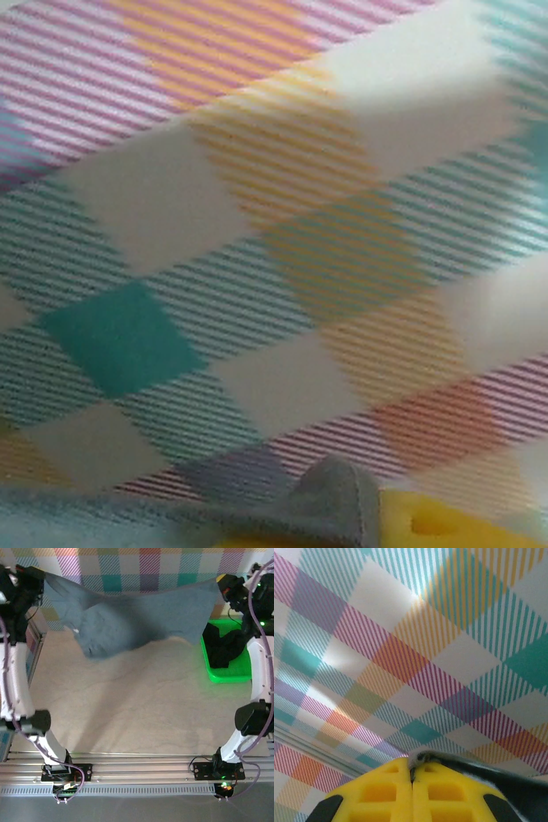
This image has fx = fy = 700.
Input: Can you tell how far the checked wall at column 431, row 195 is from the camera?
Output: Approx. 41.9 cm.
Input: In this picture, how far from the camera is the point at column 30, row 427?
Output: Approx. 58.0 cm.
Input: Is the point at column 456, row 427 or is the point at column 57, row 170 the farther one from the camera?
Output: The point at column 456, row 427.
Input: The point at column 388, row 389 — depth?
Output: Approx. 51.8 cm.
